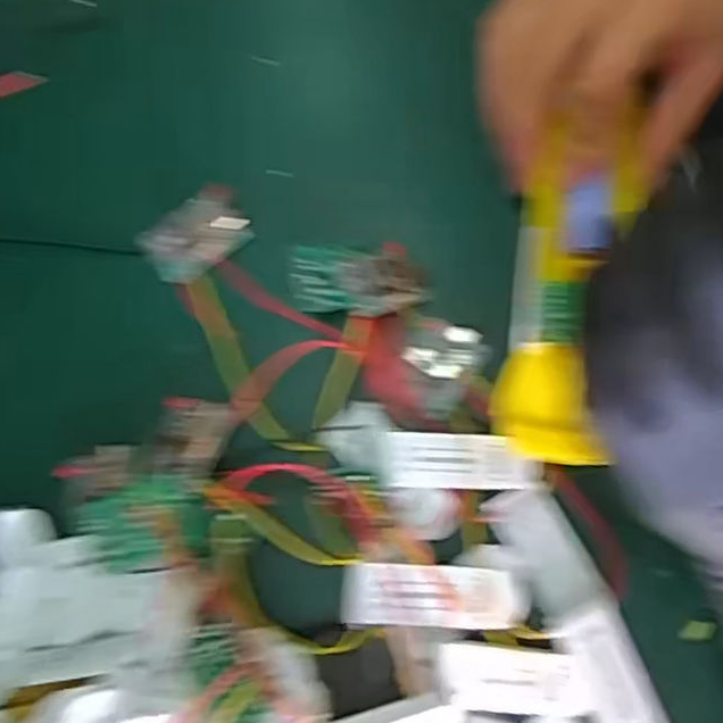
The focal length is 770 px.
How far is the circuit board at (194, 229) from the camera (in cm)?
32.6
